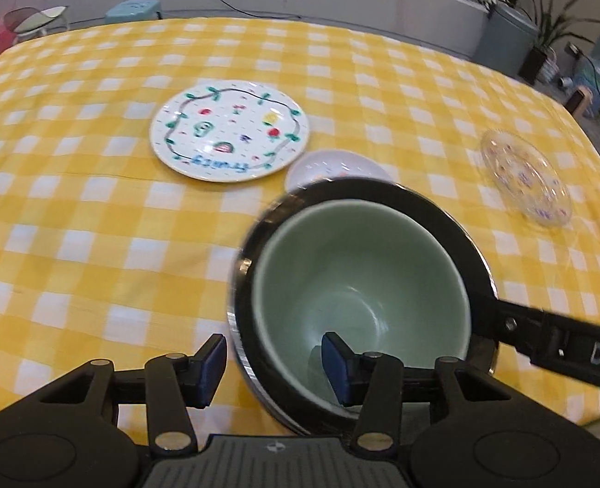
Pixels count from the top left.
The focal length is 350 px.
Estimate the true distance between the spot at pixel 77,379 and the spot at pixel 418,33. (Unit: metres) 1.933 meters.
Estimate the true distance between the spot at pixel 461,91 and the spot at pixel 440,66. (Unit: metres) 0.076 meters.
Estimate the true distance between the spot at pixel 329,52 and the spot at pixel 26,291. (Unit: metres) 0.466 meters.
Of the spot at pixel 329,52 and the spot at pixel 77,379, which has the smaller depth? The spot at pixel 77,379.
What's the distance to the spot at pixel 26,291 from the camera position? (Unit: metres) 0.206 meters.
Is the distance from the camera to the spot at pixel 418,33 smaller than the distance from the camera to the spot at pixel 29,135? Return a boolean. False
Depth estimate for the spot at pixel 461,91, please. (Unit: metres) 0.449 meters.
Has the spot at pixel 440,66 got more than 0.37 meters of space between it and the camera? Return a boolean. True
